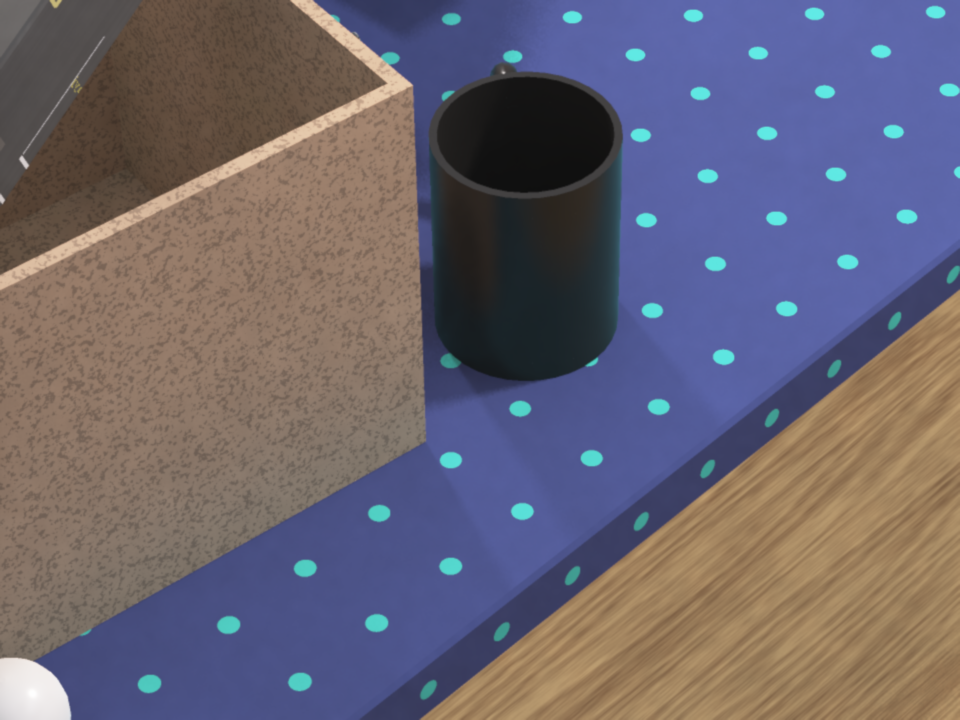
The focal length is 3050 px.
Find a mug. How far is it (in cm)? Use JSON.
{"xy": [525, 249], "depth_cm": 109.7}
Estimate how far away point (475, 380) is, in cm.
114.5
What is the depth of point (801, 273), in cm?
118.4
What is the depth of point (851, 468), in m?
2.130
